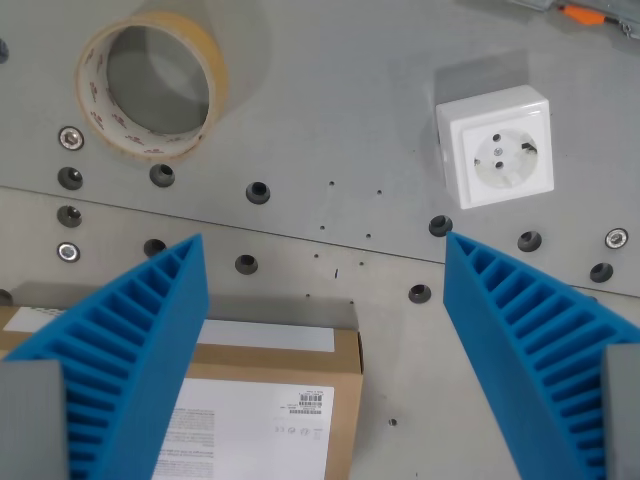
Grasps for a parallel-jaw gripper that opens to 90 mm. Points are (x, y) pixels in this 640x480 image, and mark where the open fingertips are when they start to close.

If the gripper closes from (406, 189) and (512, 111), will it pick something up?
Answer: No

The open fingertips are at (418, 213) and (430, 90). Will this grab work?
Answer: No

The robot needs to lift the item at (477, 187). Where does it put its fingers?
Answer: [[428, 157], [556, 132]]

